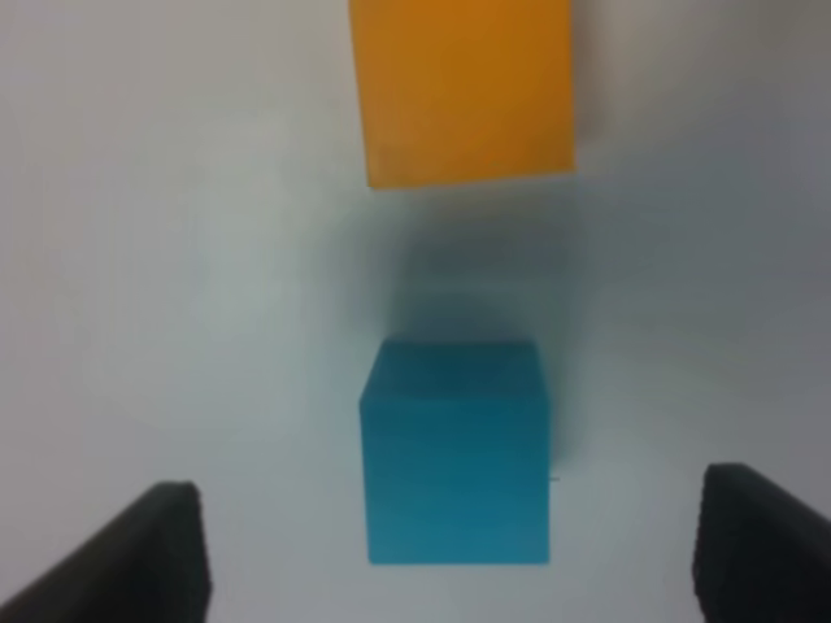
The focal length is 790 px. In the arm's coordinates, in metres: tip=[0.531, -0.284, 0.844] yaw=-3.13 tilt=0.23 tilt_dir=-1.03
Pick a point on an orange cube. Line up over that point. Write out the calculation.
Orange cube: at (460, 86)
Where the gripper would land: (449, 405)
Error right in the picture ~ 0.001 m
Error up in the picture ~ 0.066 m
Picture right, in the arm's axes = (cos(yaw), sin(yaw)) = (cos(-3.13), sin(-3.13)) = (-1.000, -0.012)
Picture up, in the arm's axes = (-sin(yaw), cos(yaw)) = (0.012, -1.000)
Move = error right * picture right + error up * picture up = 0.001 * (-1.000, -0.012) + 0.066 * (0.012, -1.000) = (0.000, -0.066) m
Goal = tip + move = (0.531, -0.284) + (0.000, -0.066) = (0.531, -0.350) m
Distance to move = sqrt(0.000**2 + (-0.066)**2) = 0.066 m
Lined up before moving (within 0.02 m)? 0.066 >= 0.02, so no
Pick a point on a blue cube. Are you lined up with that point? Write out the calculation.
Blue cube: at (455, 449)
Where the gripper would land: (449, 405)
Error right in the picture ~ 0.001 m
Error up in the picture ~ -0.010 m
Picture right, in the arm's axes = (cos(yaw), sin(yaw)) = (cos(-3.13), sin(-3.13)) = (-1.000, -0.012)
Picture up, in the arm's axes = (-sin(yaw), cos(yaw)) = (0.012, -1.000)
Move = error right * picture right + error up * picture up = 0.001 * (-1.000, -0.012) + (-0.010) * (0.012, -1.000) = (-0.001, 0.010) m
Goal = tip + move = (0.531, -0.284) + (-0.001, 0.010) = (0.530, -0.274) m
Distance to move = sqrt((-0.001)**2 + 0.010**2) = 0.010 m
Lined up (within 0.02 m)? 0.010 < 0.02, so yes
